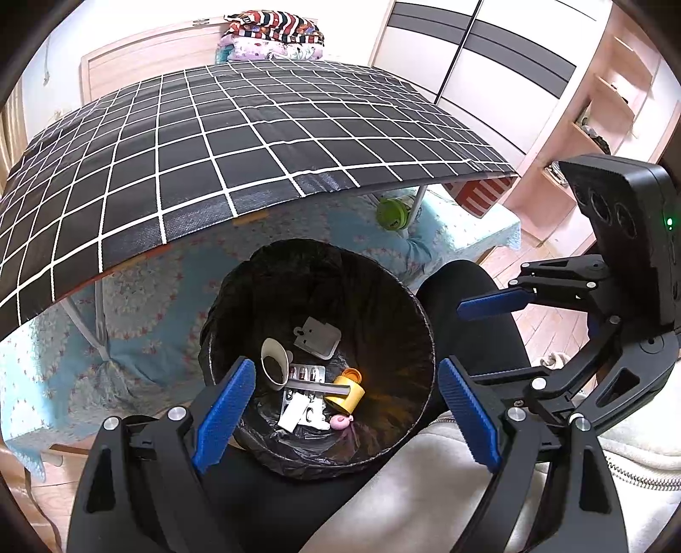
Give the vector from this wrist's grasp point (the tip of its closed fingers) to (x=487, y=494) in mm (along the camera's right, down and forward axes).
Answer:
(34, 14, -89)

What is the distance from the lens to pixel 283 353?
29.8 centimetres

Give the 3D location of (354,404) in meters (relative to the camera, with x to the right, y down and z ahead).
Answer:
(0.011, 0.163, 0.349)

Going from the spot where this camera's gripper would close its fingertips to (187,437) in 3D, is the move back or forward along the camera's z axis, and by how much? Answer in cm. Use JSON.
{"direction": "back", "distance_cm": 7.2}

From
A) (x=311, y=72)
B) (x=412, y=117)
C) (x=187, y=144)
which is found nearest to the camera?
(x=187, y=144)

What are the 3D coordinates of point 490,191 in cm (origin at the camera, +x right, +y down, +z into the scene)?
(28.6, -19.8, 43.9)

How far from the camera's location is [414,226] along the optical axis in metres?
0.616

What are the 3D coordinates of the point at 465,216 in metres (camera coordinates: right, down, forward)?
(0.353, -0.220, 0.701)

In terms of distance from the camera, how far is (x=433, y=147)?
0.928 ft

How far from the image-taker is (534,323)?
123.2cm

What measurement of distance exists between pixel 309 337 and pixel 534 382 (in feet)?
1.124

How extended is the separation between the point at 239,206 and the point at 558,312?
77.99 inches

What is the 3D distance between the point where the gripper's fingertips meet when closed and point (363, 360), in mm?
262

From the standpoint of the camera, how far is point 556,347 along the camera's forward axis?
1.191 m

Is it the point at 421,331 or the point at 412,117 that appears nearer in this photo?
the point at 421,331

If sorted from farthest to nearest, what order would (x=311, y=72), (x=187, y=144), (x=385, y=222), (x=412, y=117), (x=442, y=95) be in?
(x=442, y=95) > (x=385, y=222) > (x=311, y=72) > (x=412, y=117) > (x=187, y=144)

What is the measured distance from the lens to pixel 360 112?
28.7 cm

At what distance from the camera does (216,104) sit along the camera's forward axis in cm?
23.0

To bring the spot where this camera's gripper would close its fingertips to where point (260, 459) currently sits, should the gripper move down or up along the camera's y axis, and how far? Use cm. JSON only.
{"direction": "down", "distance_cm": 11.3}

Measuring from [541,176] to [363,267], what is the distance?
6.134 ft

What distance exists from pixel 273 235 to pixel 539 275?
17.24 inches

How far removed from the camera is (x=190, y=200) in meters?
0.146

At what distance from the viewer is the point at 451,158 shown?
280mm

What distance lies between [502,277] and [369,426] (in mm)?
1359

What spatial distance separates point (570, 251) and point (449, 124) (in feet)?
7.010
